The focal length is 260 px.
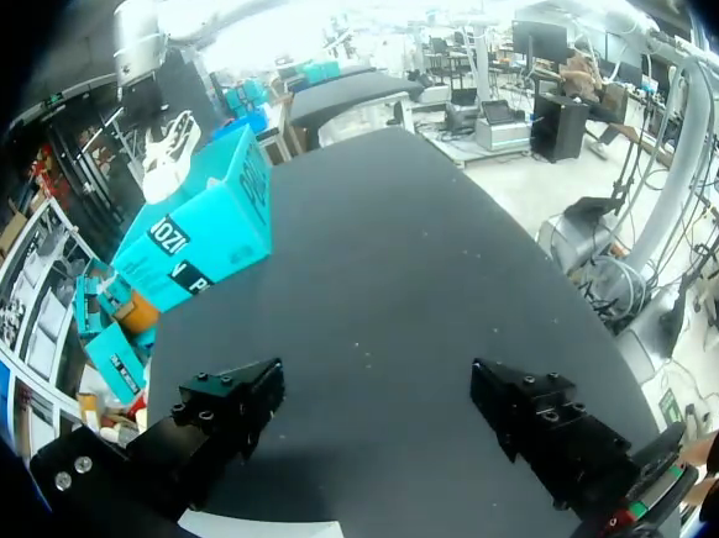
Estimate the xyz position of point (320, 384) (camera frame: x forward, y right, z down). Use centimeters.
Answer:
(26.7, -4.4, 12.7)

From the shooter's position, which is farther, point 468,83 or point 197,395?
point 468,83

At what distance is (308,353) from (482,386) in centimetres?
24.2

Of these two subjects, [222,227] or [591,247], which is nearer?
[222,227]

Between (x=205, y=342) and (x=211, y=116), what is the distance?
59.81 inches

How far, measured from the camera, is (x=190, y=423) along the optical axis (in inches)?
2.25

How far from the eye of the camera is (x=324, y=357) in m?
0.29

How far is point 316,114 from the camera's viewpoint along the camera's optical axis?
1093mm

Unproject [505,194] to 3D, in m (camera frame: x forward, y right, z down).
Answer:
(1.457, 0.942, -0.492)

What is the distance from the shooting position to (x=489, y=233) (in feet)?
1.12

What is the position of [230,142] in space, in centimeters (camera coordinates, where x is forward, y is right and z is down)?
(58.5, -35.4, -34.1)

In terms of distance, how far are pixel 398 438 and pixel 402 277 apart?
0.645ft

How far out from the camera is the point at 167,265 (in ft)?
1.17

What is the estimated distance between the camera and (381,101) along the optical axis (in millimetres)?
1109

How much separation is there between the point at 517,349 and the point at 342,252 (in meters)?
0.27

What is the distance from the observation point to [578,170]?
4.787 feet

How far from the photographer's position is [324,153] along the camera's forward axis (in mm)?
655

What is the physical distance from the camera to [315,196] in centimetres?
51.2

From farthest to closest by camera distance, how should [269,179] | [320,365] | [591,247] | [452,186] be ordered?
[591,247], [269,179], [452,186], [320,365]

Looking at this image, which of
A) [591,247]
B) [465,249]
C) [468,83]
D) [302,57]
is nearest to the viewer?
[465,249]

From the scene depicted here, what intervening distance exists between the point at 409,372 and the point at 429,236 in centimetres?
19.8

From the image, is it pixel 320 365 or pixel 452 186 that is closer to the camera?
pixel 320 365

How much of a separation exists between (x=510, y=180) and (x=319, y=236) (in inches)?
66.12
